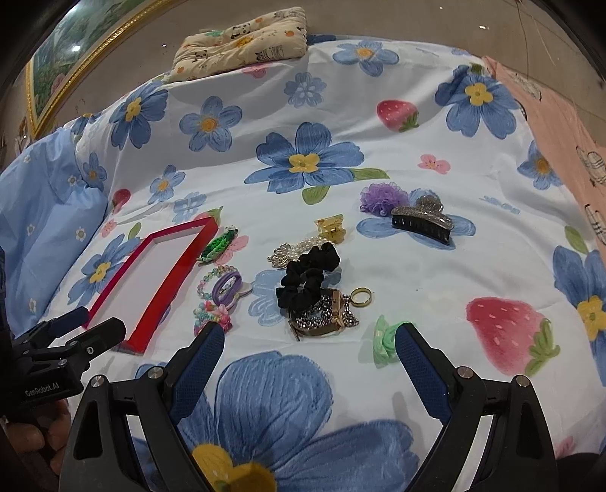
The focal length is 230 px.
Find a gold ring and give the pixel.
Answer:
(361, 296)

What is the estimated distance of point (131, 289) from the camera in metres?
0.35

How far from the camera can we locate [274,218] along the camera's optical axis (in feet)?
1.28

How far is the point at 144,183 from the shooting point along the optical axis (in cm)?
60.7

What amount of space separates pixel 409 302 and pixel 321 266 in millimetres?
103

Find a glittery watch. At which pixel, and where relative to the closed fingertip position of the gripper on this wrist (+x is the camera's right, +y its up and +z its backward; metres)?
(326, 316), offset (0.016, -0.018, -0.090)

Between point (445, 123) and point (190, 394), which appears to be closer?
point (190, 394)

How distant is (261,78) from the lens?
473mm

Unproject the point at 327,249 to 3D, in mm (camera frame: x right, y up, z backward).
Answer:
(22, 12, -267)

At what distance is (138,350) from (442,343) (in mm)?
338

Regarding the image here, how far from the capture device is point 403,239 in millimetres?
283

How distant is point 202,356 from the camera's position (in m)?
0.09

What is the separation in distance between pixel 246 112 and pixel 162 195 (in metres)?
0.34

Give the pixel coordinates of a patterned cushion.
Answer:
(242, 38)

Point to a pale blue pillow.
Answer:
(42, 212)

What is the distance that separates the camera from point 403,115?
48.2 centimetres

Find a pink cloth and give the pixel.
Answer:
(561,114)

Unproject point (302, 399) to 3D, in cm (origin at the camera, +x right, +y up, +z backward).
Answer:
(-0.4, -10.5, -15.4)

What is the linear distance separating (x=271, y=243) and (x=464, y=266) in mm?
268

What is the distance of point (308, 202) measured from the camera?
0.41 m

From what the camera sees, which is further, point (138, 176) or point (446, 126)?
point (138, 176)
